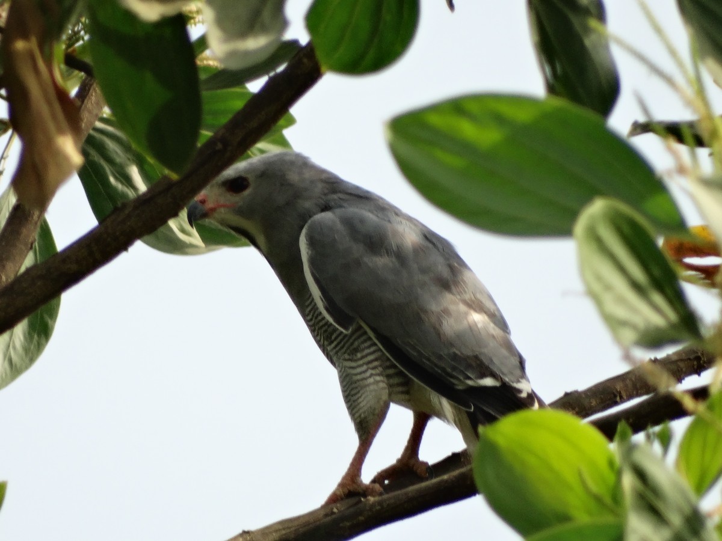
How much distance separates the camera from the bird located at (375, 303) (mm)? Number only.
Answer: 887
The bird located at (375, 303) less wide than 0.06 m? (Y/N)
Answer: N
